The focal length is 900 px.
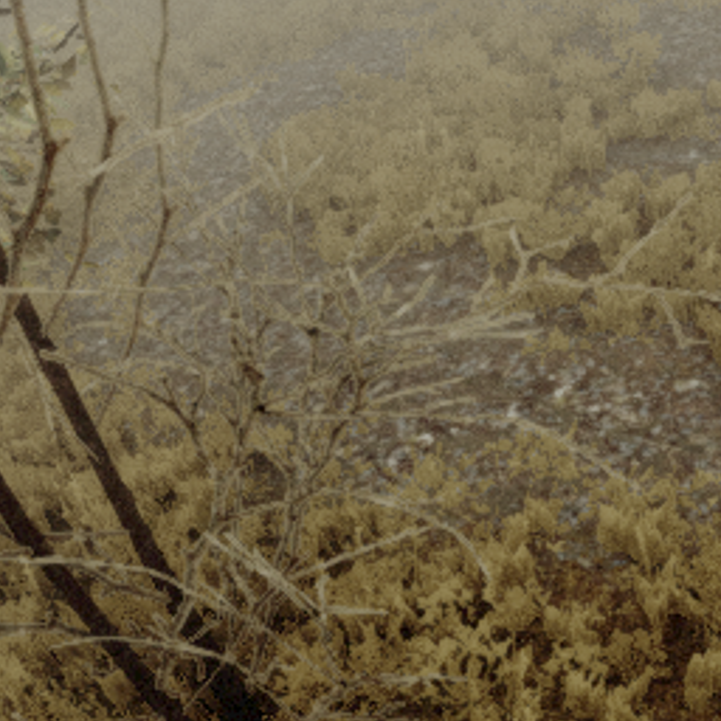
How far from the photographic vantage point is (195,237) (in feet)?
39.8

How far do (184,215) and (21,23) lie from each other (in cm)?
1003

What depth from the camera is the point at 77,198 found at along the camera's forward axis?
45.6 feet

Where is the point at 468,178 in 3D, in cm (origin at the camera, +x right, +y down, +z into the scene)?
(133, -204, 1107)

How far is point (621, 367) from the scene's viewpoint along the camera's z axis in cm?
775

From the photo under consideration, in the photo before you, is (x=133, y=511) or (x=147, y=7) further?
(x=147, y=7)

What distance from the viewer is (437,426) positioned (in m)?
7.68

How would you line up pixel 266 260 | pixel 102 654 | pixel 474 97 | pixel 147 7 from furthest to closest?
pixel 147 7
pixel 474 97
pixel 266 260
pixel 102 654

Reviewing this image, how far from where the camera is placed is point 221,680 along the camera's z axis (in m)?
5.34

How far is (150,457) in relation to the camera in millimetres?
7943

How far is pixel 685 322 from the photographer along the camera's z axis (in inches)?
317

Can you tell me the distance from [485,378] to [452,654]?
341cm

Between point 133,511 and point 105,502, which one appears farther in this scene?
point 105,502

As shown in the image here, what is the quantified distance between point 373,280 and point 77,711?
5.75m

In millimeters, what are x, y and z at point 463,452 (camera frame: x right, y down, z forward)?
(862, 785, 7319)

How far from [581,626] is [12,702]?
3784 millimetres

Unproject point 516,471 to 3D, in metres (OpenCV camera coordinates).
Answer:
(1.24, 0.90, 6.90)

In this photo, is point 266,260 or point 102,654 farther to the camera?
point 266,260

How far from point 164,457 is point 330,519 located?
1726mm

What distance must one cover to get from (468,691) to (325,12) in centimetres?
1661

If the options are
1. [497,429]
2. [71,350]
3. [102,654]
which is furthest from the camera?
[71,350]

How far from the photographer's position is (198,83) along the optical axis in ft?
57.6

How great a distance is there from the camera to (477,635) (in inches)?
202
